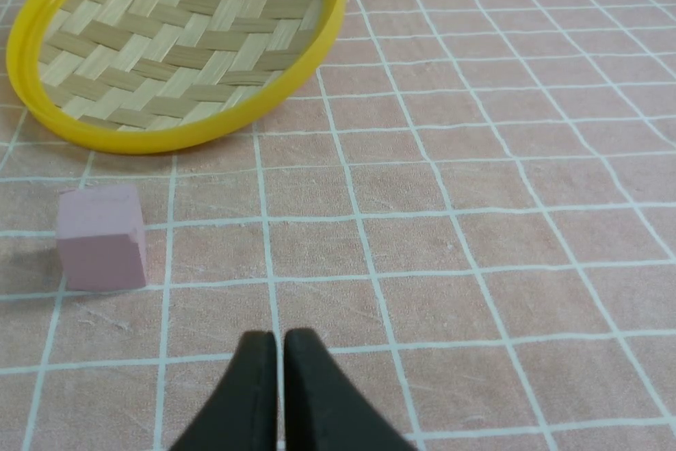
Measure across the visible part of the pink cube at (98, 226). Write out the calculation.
Actual size ≈ 4.7 cm
Endpoints: (95, 187), (105, 290)
Size in pixels = sqrt((105 - 95)^2 + (290 - 187)^2) = 103 px
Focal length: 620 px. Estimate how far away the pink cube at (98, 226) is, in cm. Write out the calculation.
Distance from the camera = focal length * actual size / size in pixels = 620 * 4.7 / 103 = 28.3 cm
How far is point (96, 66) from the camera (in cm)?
42.2
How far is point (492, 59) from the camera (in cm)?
44.1
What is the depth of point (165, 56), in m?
0.420
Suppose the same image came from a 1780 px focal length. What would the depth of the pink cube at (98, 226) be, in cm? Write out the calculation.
Distance from the camera = focal length * actual size / size in pixels = 1780 * 4.7 / 103 = 81.2 cm
